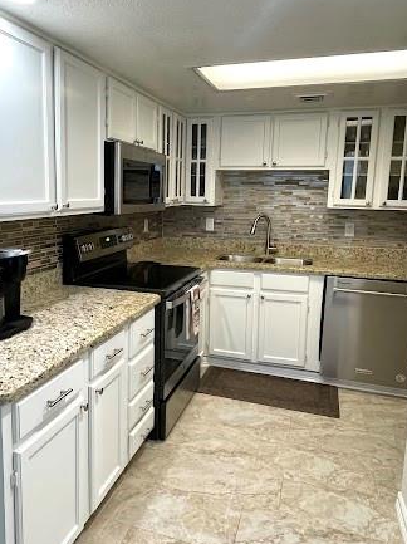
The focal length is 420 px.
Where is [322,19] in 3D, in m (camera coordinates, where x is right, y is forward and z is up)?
(0.47, 1.68, 1.02)

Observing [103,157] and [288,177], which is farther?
[288,177]

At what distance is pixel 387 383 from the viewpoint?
3.33 m

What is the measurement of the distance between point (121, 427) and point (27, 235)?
3.66ft

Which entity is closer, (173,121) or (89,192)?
(89,192)

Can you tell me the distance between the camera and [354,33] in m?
1.84

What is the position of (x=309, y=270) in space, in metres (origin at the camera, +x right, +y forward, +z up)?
(0.80, 3.26, 0.02)

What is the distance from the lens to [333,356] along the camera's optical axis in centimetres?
338

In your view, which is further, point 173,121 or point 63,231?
point 173,121

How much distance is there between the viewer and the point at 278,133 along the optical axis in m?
3.49

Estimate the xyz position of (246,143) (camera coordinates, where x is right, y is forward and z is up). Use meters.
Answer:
(0.36, 3.56, 1.10)

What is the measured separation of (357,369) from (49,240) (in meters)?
2.48

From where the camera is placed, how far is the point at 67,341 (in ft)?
5.27

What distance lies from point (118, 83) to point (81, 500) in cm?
217

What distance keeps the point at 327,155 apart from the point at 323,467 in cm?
228

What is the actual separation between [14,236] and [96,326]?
2.43 ft

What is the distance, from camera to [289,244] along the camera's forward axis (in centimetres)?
388

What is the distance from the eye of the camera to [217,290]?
11.5 ft

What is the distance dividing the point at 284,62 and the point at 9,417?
2495mm

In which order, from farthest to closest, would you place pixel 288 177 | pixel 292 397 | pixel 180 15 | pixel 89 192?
pixel 288 177
pixel 292 397
pixel 89 192
pixel 180 15

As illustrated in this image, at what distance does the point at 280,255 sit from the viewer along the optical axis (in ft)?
12.6

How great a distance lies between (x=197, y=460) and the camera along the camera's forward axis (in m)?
2.41

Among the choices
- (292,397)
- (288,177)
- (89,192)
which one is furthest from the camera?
(288,177)
